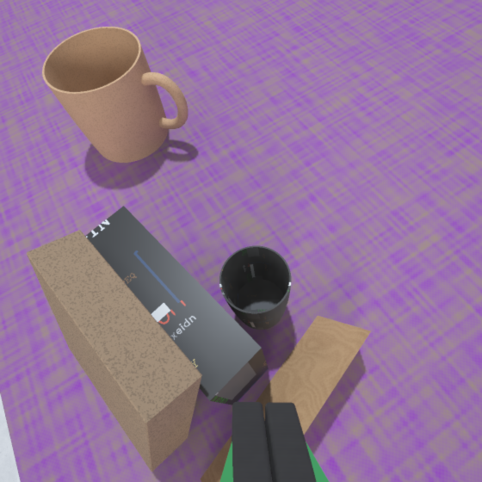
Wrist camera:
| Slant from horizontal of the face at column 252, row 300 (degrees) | 0 |
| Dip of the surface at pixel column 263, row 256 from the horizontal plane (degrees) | 89 |
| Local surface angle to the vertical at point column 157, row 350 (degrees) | 68 |
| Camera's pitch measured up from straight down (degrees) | 28 |
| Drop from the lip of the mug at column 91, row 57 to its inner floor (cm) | 8.3 |
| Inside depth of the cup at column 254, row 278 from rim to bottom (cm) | 5.4 |
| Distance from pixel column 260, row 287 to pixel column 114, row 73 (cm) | 27.2 |
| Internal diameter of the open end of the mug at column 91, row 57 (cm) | 8.5 |
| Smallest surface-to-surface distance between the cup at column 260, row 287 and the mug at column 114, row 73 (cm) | 16.3 |
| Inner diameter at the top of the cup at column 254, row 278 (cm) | 4.4 |
